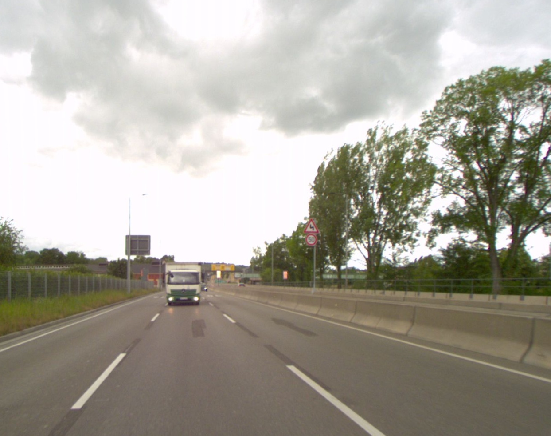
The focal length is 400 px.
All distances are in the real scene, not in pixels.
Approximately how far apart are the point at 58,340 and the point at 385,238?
140 ft

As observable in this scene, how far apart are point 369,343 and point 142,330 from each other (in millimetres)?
7566

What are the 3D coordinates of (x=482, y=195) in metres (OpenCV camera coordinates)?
(14.26, -1.22, 33.72)

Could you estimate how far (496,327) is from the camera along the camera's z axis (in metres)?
8.57

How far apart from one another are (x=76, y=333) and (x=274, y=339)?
22.8 feet

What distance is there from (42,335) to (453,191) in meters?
30.8

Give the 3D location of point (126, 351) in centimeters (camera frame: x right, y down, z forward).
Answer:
(-367, 323, 904)

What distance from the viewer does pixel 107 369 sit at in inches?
278

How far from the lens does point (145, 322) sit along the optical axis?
52.8 ft

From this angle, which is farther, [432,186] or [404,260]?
[404,260]

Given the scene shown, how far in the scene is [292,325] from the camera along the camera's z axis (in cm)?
1412

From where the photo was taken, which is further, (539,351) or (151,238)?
(151,238)

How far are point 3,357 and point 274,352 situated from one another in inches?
254

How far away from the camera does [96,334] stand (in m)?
12.2

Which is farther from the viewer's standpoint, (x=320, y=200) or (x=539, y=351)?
(x=320, y=200)

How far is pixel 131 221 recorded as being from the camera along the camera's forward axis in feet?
140

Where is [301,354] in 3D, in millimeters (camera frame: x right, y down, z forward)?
(517, 2975, 8779)

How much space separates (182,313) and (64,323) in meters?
6.47

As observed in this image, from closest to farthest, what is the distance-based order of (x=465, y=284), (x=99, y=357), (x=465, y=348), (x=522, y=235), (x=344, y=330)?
1. (x=99, y=357)
2. (x=465, y=348)
3. (x=344, y=330)
4. (x=522, y=235)
5. (x=465, y=284)

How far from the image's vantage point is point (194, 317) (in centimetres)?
1748

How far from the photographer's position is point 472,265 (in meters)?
42.7

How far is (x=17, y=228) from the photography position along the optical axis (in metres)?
57.7

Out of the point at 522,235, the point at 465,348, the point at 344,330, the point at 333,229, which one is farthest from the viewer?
the point at 333,229
